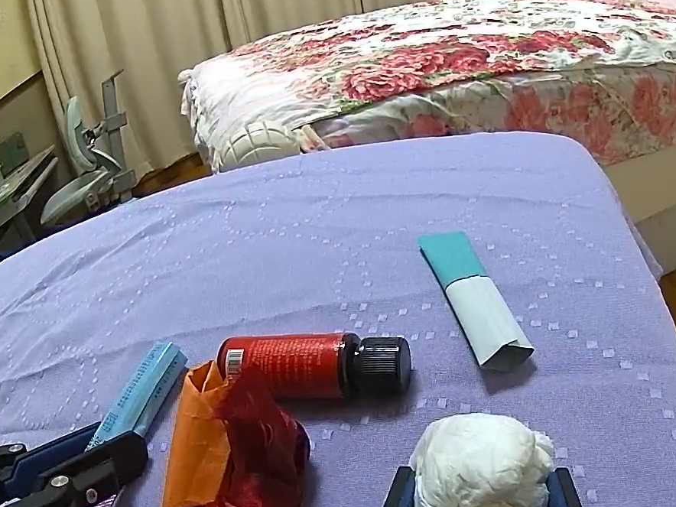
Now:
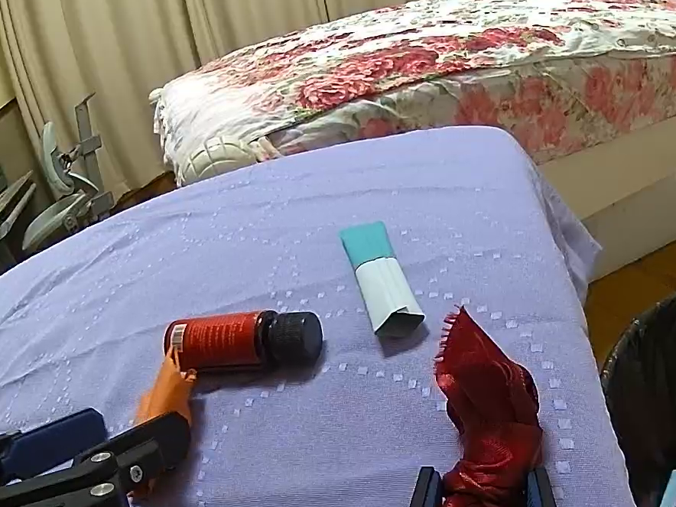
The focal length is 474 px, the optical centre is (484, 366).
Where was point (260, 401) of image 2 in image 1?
[340, 434]
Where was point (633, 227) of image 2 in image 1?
[666, 241]
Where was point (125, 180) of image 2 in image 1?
[149, 160]
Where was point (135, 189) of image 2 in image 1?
[158, 169]
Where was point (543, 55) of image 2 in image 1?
[593, 62]
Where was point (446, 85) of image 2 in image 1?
[498, 85]
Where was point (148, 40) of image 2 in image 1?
[179, 20]
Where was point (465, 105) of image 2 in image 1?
[515, 107]
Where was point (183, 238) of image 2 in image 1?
[228, 229]
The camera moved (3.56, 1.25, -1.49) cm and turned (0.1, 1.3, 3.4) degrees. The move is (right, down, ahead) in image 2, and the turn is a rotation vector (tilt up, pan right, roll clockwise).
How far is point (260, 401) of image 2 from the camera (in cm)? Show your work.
Match in image 1: (340, 434)
Lens distortion: too large to triangulate
Estimated depth ≈ 16.7 cm
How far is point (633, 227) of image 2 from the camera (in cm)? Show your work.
Match in image 1: (666, 241)
Lens distortion: too large to triangulate
Estimated depth ≈ 111.1 cm
